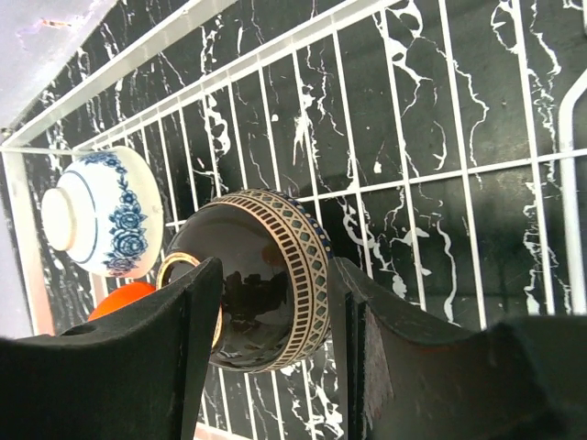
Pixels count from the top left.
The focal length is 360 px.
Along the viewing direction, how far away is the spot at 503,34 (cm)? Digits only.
18.0
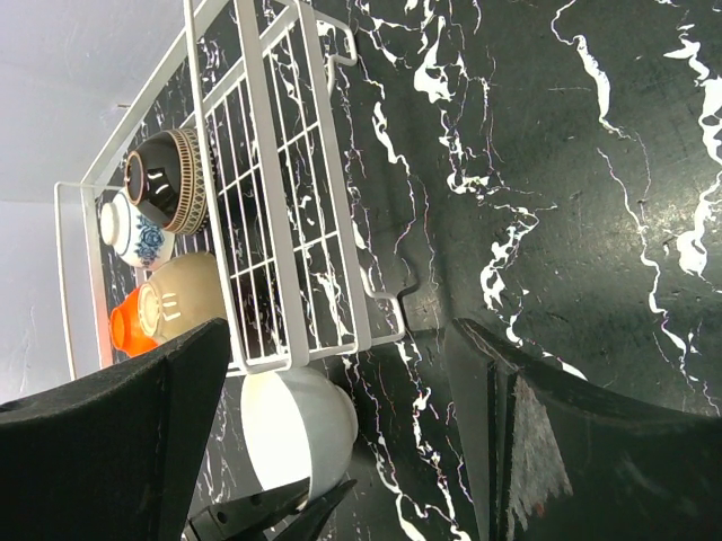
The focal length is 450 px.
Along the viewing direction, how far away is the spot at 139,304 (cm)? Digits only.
43.6
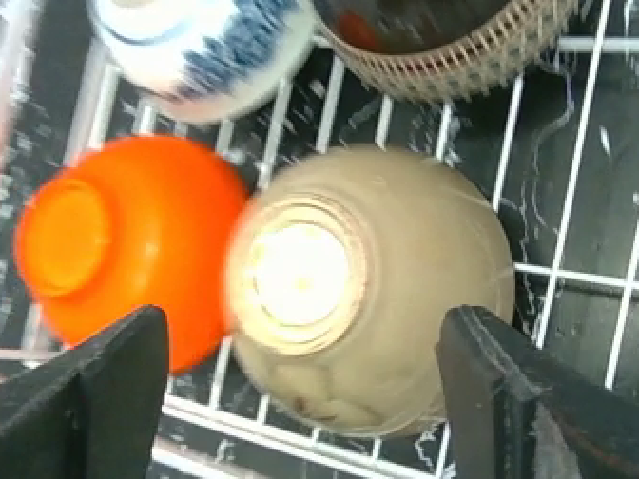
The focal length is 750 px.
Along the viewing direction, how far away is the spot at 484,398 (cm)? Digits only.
10.7
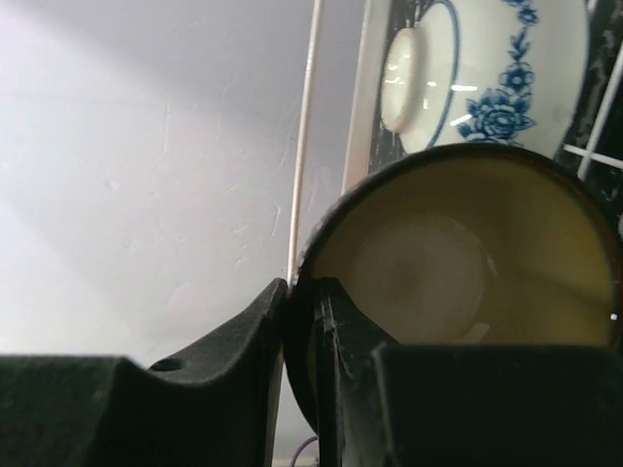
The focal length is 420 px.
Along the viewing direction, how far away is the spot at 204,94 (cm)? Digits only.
65.9
